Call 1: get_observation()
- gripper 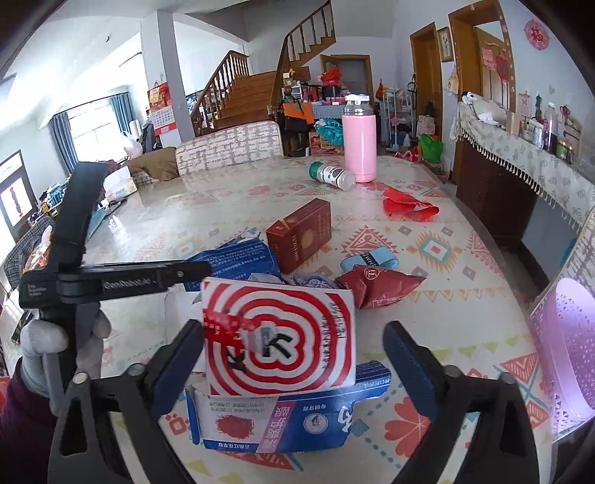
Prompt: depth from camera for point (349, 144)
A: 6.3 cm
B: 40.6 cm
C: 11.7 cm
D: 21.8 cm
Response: B

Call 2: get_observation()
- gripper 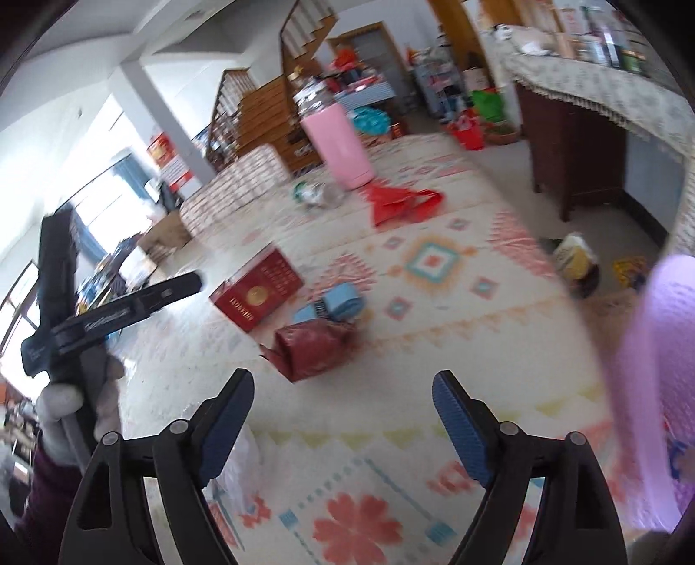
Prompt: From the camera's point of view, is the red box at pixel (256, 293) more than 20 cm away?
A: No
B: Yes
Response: B

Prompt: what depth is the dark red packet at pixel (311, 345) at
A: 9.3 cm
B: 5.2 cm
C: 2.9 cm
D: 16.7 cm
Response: D

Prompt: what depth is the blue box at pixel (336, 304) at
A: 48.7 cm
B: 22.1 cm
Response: B

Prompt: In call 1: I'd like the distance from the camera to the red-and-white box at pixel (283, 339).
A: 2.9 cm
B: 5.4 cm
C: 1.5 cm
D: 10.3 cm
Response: D

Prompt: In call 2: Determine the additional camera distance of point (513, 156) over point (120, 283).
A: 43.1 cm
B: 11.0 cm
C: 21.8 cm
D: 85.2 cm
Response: D

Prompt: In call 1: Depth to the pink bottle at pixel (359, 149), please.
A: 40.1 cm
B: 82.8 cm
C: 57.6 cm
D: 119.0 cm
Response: A

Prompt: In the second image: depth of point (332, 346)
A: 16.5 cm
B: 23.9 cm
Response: A

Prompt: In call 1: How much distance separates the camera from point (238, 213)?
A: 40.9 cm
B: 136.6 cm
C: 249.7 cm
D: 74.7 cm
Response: A

